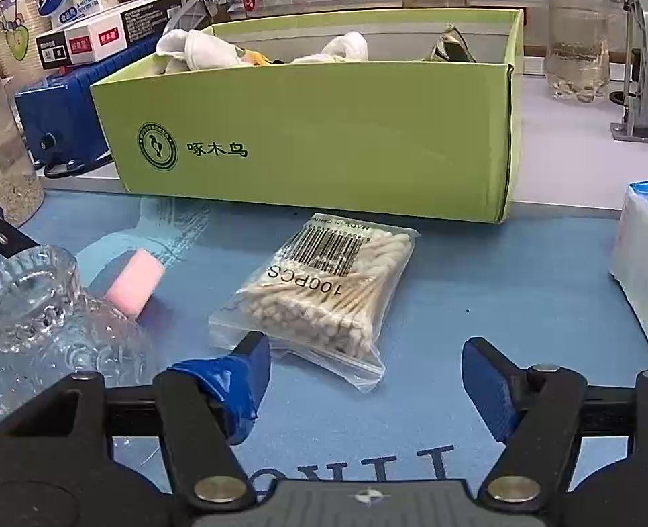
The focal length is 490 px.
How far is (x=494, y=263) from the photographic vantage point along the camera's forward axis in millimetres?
255

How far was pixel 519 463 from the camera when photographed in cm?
6.2

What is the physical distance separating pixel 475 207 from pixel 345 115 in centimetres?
8.3

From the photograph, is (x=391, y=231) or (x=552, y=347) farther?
(x=391, y=231)

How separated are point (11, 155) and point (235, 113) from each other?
0.790 ft

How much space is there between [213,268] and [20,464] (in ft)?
0.780

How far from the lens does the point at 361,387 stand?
20.9 centimetres

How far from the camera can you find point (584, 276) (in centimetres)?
23.5

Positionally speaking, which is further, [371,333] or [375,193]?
[375,193]

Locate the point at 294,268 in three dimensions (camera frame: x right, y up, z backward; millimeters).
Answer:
(-14, -2, -238)

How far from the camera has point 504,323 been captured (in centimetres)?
22.4

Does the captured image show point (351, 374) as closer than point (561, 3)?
Yes

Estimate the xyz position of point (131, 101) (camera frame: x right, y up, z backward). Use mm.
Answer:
(-130, 104, -302)

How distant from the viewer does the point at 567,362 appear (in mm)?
199

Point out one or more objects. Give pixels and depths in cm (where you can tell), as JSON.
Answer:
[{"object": "pink sponge", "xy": [135, 283]}, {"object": "green cardboard box", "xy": [316, 139], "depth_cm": 26.5}, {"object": "clear glass jar", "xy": [47, 320]}]

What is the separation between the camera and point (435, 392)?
0.665ft

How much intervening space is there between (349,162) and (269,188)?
6.0cm

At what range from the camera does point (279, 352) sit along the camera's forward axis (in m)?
0.233
